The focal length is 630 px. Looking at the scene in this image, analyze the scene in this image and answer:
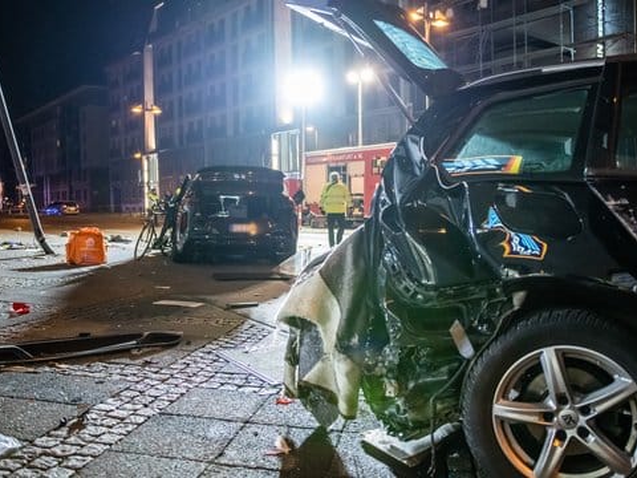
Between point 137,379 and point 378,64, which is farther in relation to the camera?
point 137,379

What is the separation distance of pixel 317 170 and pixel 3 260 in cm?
1779

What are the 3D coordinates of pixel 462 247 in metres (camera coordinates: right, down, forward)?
(0.63, 0.04, 2.73)

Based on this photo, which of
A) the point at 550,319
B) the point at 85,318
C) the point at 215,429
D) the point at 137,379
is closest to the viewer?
the point at 550,319

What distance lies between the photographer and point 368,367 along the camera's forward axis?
3.01 metres

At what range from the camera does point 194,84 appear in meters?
68.6

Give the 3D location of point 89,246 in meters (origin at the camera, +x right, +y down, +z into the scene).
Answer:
(-4.54, 0.15, 12.58)

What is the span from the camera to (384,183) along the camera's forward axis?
3.14 metres

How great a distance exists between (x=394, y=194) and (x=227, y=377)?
7.57 feet

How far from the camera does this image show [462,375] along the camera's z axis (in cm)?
276

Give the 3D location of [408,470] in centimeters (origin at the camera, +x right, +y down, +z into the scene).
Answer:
(43, 110, 297)

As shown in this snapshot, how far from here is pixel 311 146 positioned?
4424cm

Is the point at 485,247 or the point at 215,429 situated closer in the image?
the point at 485,247

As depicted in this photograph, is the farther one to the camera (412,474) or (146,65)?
(146,65)

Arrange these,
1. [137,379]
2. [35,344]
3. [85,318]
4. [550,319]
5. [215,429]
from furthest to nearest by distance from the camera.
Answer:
[85,318], [35,344], [137,379], [215,429], [550,319]

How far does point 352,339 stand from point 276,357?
230 centimetres

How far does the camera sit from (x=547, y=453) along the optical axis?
2.46 meters

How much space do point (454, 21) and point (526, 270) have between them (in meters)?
30.1

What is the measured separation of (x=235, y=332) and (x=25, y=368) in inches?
76.5

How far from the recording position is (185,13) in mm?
70268

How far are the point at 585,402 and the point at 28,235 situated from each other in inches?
926

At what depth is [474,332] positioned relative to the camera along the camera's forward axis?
2703 mm

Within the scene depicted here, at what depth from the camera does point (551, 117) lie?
291 centimetres
